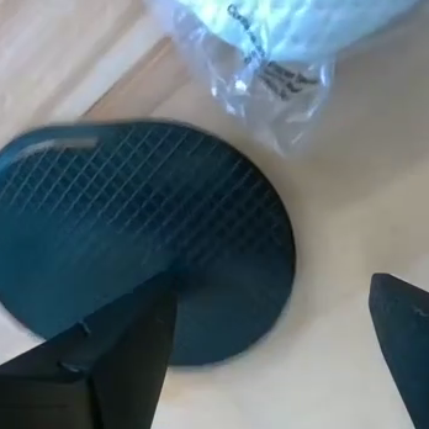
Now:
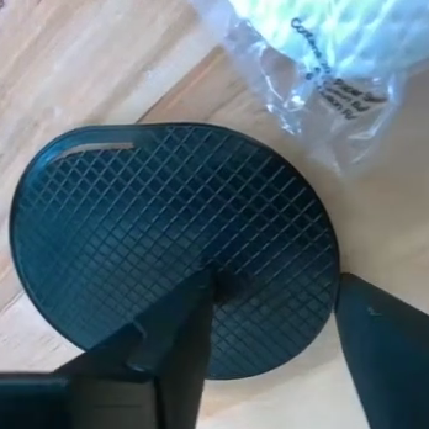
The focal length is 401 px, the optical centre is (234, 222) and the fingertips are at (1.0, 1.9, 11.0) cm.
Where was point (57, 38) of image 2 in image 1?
[7, 25]
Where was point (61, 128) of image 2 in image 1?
[13, 116]
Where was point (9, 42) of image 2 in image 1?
out of view
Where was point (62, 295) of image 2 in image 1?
[24, 290]
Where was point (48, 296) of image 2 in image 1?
[9, 291]
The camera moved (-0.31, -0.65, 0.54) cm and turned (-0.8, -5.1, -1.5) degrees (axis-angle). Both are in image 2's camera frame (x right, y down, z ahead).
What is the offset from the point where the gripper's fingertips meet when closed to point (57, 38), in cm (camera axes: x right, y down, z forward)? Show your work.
Same point in image 1: (7, 25)
Lens distortion: small, but the point shifts too little to triangulate reliably
Depth: about 9.1 cm
Right of the camera = (x - centre x) * depth / focal length = (57 - 234) * 9.1 / 401 = -4.0 cm
Down from the camera = (y - centre y) * depth / focal length = (38 - 222) * 9.1 / 401 = -4.2 cm
From the fingertips = (right, down, depth) - fingertips = (-4.0, -4.2, 9.1) - (1.0, 1.9, 11.0) = (-5.0, -6.1, -1.9) cm
Would closing now pinch that exact spot? no
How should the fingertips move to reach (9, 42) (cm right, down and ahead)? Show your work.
Same point in image 1: out of view, so can't triangulate
Depth: about 9.4 cm
Right of the camera = (x - centre x) * depth / focal length = (9 - 234) * 9.4 / 401 = -5.3 cm
Down from the camera = (y - centre y) * depth / focal length = (42 - 222) * 9.4 / 401 = -4.2 cm
From the fingertips = (right, down, depth) - fingertips = (-5.3, -4.2, 9.4) - (1.0, 1.9, 11.0) = (-6.3, -6.1, -1.6) cm
Would closing now pinch that exact spot? no
